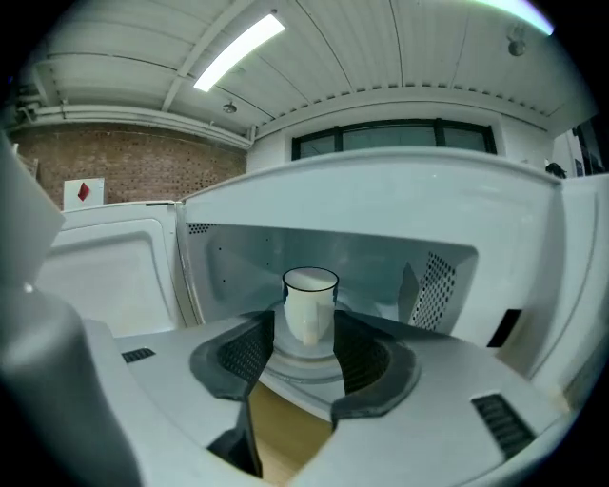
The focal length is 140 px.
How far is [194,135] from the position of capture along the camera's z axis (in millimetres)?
1919

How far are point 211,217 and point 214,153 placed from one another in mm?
3271

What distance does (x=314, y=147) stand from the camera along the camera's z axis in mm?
2597

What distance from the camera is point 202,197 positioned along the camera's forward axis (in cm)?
14.4

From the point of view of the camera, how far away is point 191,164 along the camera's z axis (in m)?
2.03

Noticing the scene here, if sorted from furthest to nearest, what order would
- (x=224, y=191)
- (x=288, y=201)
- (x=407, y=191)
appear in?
(x=224, y=191), (x=288, y=201), (x=407, y=191)

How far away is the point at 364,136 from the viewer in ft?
6.85

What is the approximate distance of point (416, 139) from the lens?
1673 mm

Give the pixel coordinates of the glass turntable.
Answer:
[303,370]

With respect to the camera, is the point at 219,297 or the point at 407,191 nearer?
the point at 407,191

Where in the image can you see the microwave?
(401, 205)

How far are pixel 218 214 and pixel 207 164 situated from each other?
3.15m

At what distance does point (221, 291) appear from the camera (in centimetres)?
22.5

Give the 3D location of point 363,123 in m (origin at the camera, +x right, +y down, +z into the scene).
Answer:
(1.039, -2.038, 1.966)

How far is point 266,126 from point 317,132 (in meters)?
1.06

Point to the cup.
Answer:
(311, 302)

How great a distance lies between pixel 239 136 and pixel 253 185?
10.761ft

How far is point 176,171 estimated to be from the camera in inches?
72.46

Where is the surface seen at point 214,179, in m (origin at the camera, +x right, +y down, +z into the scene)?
(-1.772, -1.236, 2.478)

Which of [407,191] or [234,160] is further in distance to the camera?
[234,160]
